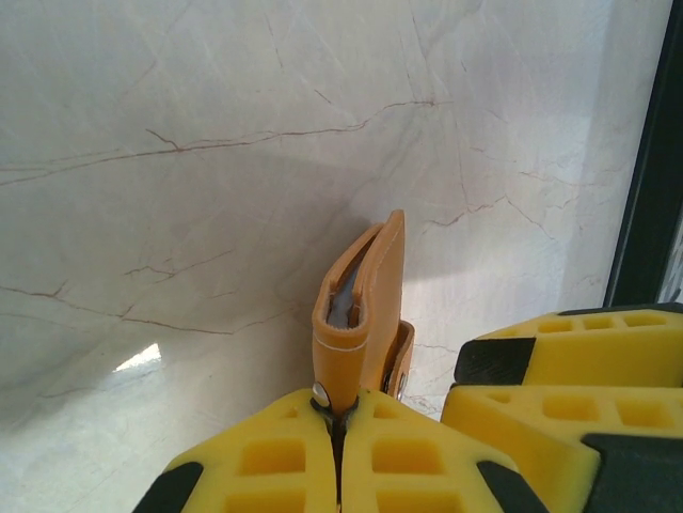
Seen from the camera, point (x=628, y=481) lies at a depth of 0.07 m.
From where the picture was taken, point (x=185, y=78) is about 0.09 m away.
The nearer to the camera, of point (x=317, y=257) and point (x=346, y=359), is point (x=346, y=359).
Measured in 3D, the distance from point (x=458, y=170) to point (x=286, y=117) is 0.09 m.
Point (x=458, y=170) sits 0.18 m from the camera.
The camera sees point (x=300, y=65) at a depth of 0.11 m.
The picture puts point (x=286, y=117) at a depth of 0.11 m.
